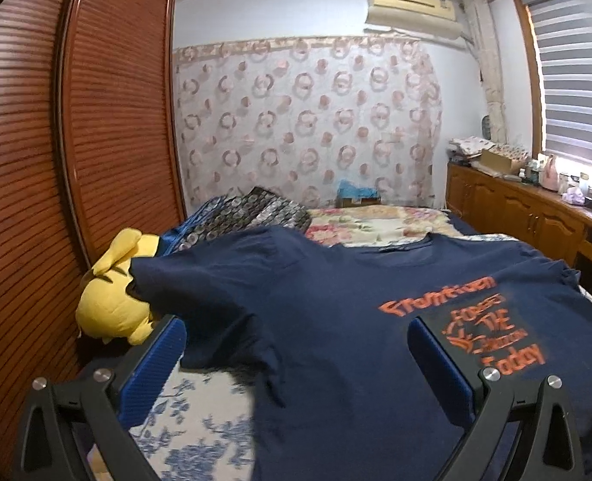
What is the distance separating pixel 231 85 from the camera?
1.855 metres

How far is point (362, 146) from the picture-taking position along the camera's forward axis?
2.065 m

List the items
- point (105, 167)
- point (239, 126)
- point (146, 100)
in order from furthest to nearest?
point (239, 126) → point (146, 100) → point (105, 167)

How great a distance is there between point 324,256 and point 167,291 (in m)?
0.252

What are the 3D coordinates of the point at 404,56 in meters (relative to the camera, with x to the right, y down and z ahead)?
(0.922, -1.567, 1.715)

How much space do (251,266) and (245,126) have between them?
1.988 metres

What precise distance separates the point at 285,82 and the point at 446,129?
58.09 inches

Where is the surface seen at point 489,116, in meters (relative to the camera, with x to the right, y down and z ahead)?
(1.651, -1.060, 1.625)

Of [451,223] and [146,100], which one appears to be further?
[451,223]

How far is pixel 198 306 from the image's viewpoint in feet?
0.823

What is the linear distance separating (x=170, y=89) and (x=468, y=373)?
1447mm

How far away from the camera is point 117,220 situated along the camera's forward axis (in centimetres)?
76.5

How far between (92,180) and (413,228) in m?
1.405

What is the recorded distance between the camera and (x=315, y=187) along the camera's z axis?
7.218ft

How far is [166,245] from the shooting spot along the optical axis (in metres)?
0.352

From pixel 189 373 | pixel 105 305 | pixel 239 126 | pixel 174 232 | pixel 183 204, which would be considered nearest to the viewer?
pixel 189 373

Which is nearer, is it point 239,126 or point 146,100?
point 146,100

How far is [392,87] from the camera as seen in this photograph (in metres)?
1.842

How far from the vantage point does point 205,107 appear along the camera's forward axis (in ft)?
6.292

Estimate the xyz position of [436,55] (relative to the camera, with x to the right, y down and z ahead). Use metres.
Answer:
(1.260, -1.661, 1.687)

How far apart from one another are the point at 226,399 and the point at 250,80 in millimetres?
2205

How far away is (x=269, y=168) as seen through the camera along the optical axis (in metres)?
2.137

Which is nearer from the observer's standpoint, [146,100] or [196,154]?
[146,100]
